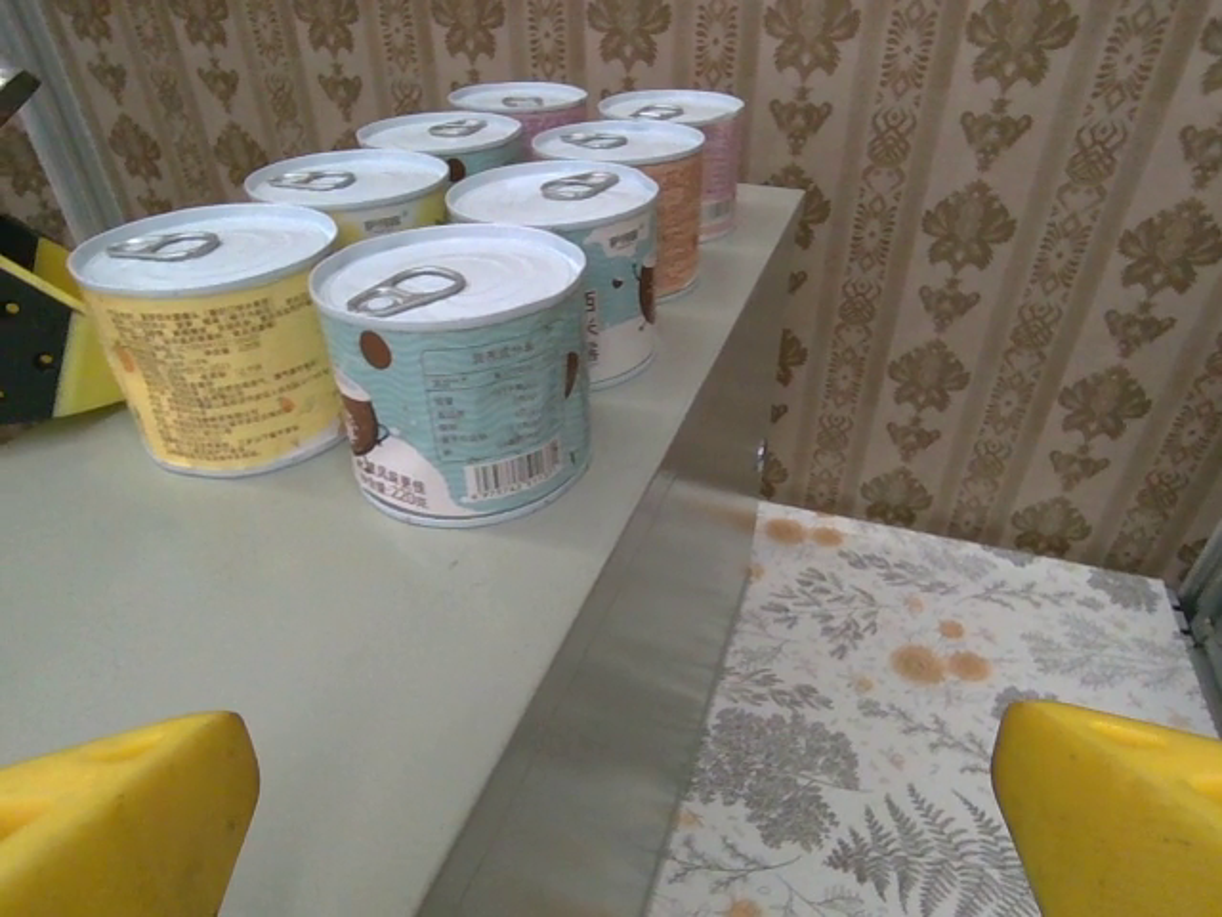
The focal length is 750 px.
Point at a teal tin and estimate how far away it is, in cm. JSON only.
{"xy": [455, 373], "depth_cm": 18.3}
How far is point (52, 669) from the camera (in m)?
0.169
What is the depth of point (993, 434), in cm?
67.2
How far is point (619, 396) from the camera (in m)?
0.267
